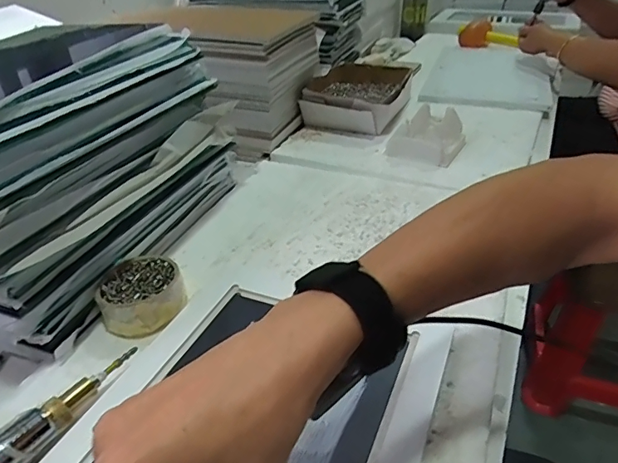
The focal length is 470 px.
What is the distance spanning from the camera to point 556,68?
51.18 inches

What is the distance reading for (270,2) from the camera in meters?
1.087

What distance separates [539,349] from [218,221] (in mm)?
1164

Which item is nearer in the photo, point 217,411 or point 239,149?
point 217,411

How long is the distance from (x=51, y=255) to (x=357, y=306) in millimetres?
332

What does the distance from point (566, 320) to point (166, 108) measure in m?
1.270

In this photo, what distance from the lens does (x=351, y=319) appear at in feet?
0.729

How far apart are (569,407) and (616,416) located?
0.388 ft

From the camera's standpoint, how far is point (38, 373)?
0.446 metres

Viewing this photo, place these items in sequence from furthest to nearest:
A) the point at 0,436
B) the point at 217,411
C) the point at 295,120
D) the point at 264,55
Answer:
the point at 295,120 > the point at 264,55 > the point at 0,436 > the point at 217,411

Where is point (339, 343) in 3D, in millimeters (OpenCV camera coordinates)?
(14, 52, 216)

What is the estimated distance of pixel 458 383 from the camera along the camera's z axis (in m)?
0.403

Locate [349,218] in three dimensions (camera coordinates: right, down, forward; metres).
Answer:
(0.054, -0.017, 0.639)

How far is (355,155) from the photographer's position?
81.9 cm

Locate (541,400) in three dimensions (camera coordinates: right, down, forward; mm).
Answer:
(700, 508, 1419)

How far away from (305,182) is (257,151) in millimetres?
151

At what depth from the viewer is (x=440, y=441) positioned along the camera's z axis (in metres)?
0.358

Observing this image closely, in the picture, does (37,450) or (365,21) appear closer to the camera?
(37,450)

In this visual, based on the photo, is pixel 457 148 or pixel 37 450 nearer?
pixel 37 450

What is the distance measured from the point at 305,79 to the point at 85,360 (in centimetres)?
65.9

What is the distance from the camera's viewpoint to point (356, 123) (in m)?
0.871

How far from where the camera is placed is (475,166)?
785mm

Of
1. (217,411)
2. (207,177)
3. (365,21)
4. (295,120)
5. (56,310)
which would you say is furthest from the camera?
(365,21)
